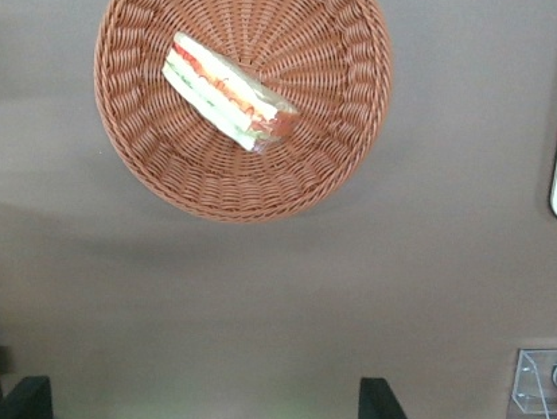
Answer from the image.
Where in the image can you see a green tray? I don't see a green tray.
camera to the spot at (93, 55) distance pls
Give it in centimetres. Depth: 54.9 cm.
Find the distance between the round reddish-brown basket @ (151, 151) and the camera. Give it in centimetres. Estimated at 55.6 cm.
